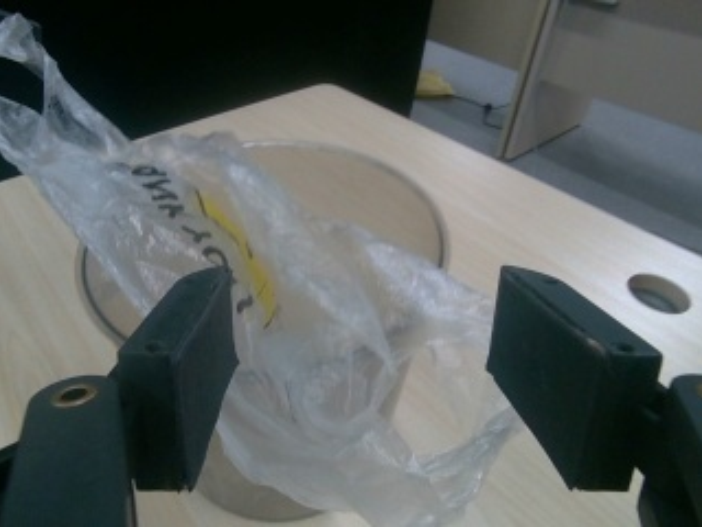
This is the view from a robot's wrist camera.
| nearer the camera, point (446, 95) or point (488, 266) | point (488, 266) |
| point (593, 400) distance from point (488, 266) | 39 cm |
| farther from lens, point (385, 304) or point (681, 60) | point (681, 60) |
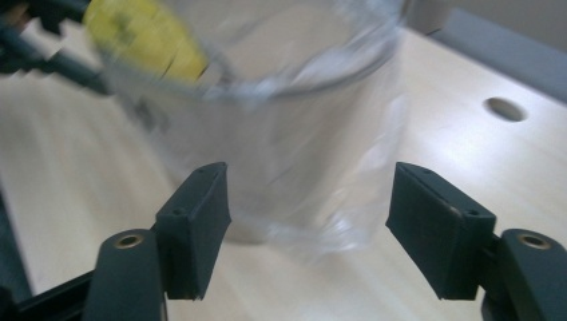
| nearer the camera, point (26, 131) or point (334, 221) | point (334, 221) |
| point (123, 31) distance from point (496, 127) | 41 cm |
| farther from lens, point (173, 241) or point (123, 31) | point (123, 31) |
